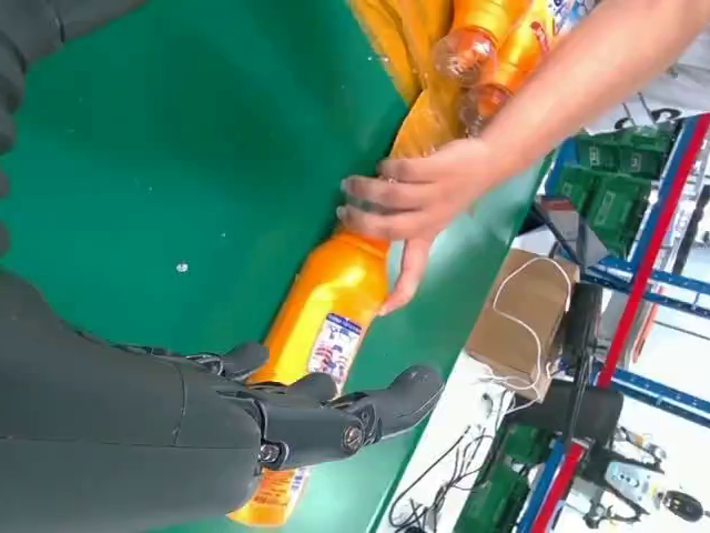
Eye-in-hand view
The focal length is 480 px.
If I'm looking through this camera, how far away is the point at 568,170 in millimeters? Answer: 3006
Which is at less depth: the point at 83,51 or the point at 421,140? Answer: point at 83,51
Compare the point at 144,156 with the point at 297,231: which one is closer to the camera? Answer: point at 144,156
